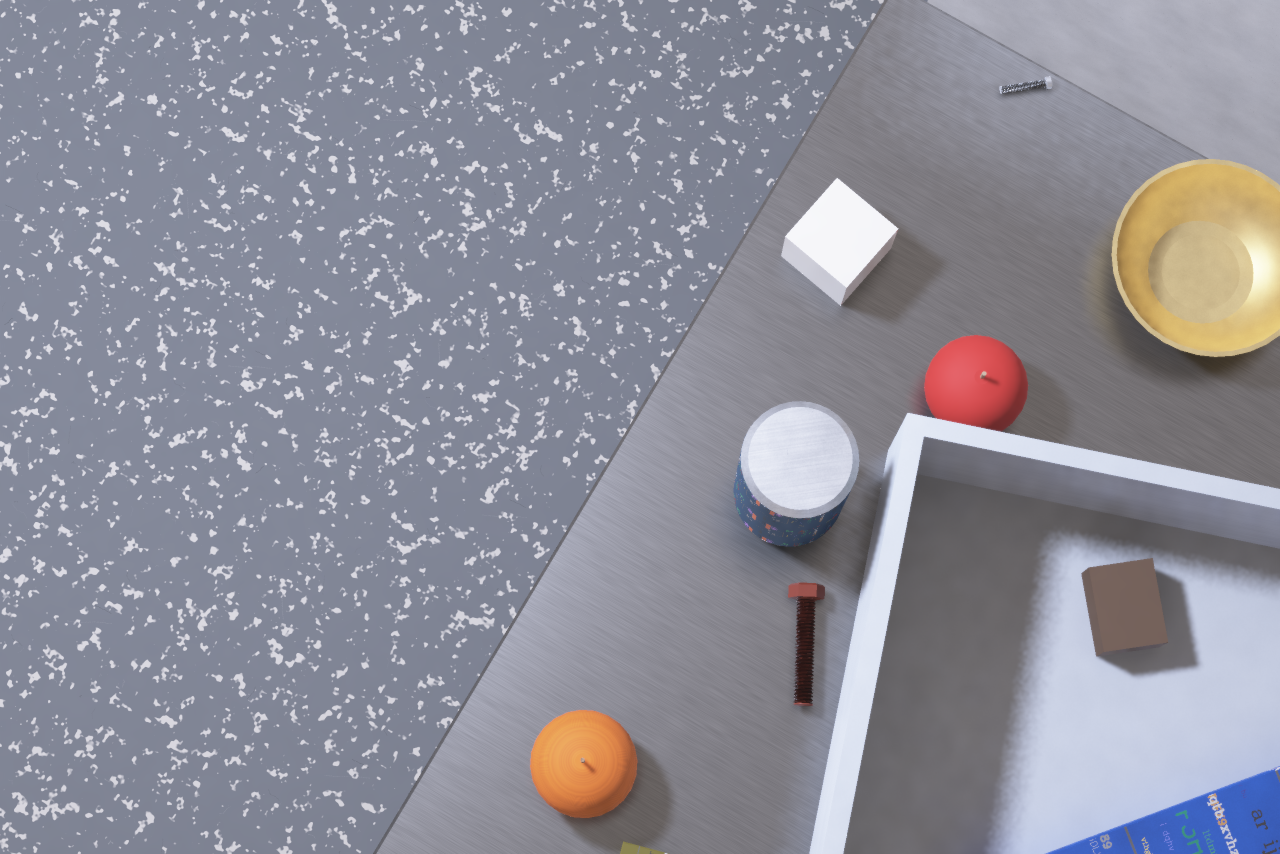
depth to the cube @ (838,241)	1.59 m.
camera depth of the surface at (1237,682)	1.59 m.
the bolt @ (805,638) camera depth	1.58 m.
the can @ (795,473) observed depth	1.49 m.
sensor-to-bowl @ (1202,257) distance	1.63 m.
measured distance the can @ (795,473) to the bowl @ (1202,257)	0.32 m.
